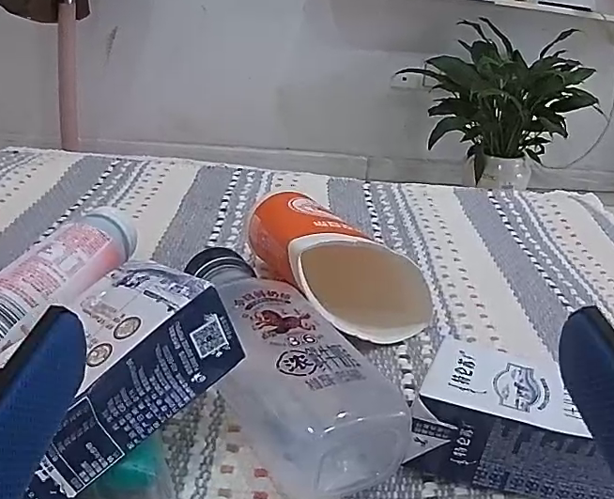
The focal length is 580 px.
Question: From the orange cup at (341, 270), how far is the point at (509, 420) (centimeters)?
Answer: 12.1 centimetres.

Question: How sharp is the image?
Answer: Slightly soft and grainy

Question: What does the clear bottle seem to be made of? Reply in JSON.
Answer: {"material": "plastic"}

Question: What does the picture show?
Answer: Empty-looking bottles, cartons and a paper cup lie on a striped woven cloth between two blue gripper fingers, with a potted plant in the background.

